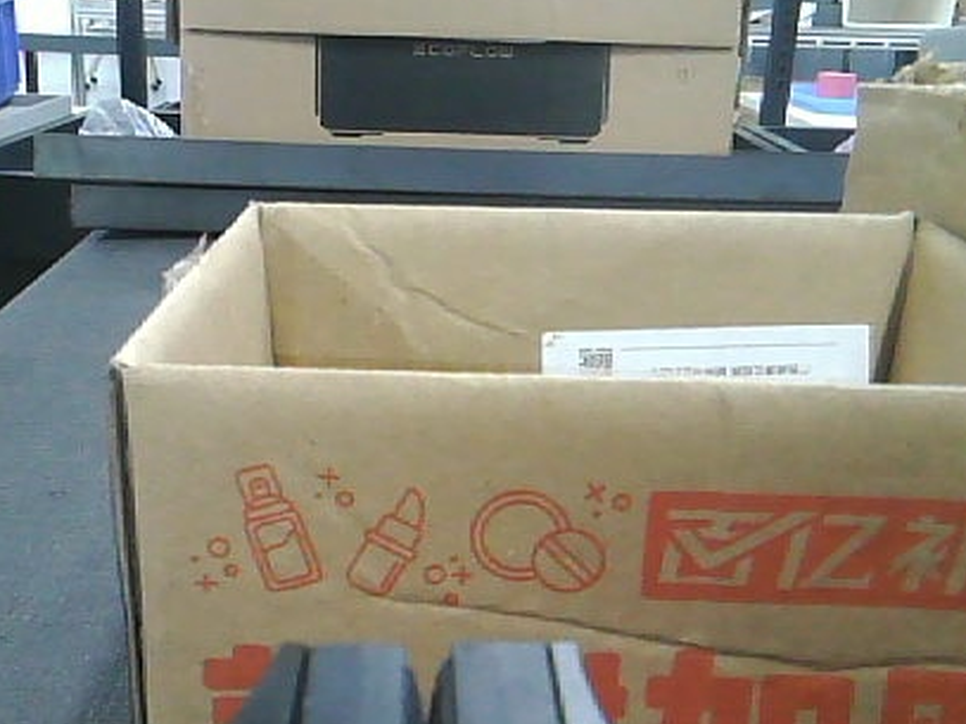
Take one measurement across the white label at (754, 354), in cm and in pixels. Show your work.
Physical span ≈ 10.1 cm
Edges: (542, 354), (872, 354)
Span in pixels = 872 - 542 = 330 px
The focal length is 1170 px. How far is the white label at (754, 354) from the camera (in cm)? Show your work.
Distance = focal length * physical span / span in pixels = 1170 * 10.1 / 330 = 35.8 cm
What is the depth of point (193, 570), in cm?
24.1
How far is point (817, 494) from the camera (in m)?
0.223
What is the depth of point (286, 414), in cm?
22.7
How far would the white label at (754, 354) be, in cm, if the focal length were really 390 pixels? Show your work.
Distance = focal length * physical span / span in pixels = 390 * 10.1 / 330 = 11.9 cm
